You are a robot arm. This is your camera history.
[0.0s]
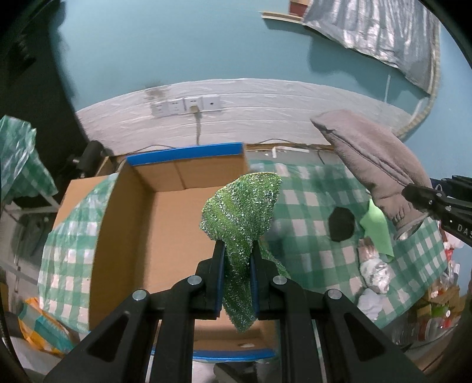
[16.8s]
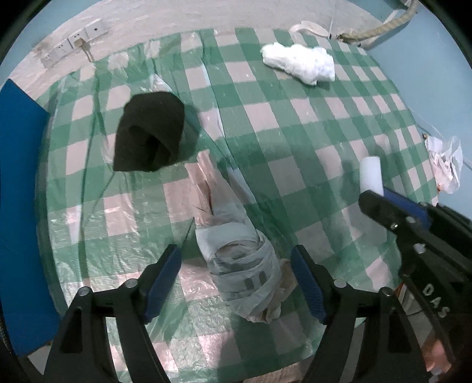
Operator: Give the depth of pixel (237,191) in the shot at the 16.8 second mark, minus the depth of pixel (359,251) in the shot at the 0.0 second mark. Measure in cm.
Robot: -13.1 cm.
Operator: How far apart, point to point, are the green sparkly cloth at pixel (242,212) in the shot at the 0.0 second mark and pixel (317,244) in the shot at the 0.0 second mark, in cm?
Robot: 26.6 cm.
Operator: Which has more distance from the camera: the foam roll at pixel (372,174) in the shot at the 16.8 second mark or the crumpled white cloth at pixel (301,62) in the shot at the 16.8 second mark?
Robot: The crumpled white cloth.
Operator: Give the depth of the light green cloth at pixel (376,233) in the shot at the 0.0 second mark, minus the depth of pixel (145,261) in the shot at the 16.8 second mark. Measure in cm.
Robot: 19.6 cm.
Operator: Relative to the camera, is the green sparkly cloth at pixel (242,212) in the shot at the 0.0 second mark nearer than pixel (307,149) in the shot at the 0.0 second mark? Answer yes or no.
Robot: Yes.
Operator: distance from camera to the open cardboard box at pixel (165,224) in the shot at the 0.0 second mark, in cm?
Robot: 33.8 cm.
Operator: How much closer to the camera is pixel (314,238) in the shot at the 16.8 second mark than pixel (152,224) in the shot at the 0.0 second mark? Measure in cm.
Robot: 18.3 cm.
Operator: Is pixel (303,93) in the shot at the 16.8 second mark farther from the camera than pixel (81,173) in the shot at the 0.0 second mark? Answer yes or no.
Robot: No.
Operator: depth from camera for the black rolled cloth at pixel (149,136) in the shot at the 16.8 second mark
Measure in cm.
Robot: 10.8 cm.
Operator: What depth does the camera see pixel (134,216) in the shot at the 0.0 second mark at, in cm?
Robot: 31.3 cm.
